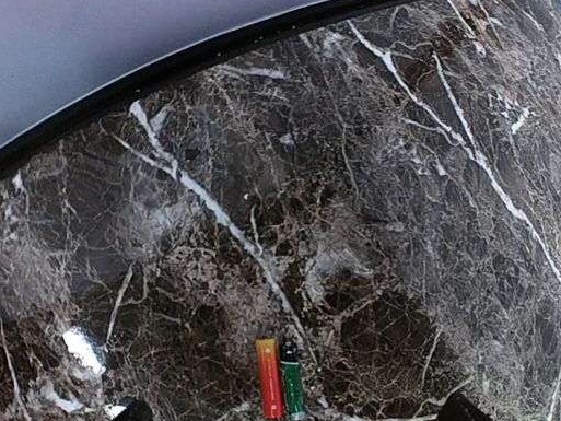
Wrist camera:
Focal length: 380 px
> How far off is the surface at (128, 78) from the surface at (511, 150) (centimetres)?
That's roughly 28.6 centimetres.
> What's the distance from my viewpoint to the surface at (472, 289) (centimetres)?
That's 22.0 centimetres.
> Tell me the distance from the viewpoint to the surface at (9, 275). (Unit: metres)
It's roughly 0.172 metres from the lens.
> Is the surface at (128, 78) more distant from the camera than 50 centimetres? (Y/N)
N.
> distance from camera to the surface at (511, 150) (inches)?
The camera is 9.9 inches from the surface at (511, 150).
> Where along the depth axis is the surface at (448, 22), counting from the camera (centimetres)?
The surface at (448, 22) sits about 27.1 centimetres away.
